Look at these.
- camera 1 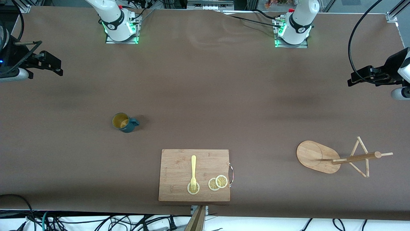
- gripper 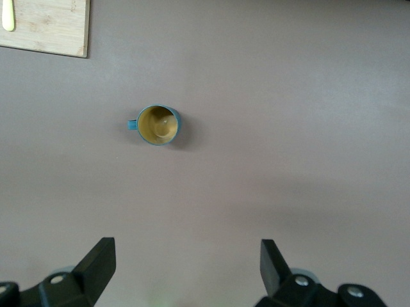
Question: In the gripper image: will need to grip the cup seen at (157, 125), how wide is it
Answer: approximately 0.096 meters

